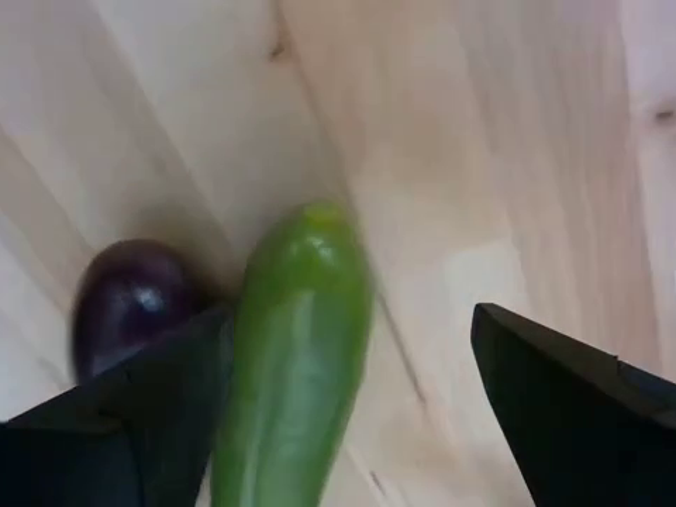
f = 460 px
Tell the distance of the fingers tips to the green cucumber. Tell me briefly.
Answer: About 29 mm.
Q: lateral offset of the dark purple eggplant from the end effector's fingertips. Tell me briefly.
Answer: 65 mm left to line up with the dark purple eggplant.
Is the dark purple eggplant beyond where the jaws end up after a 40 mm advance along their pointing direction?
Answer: nope
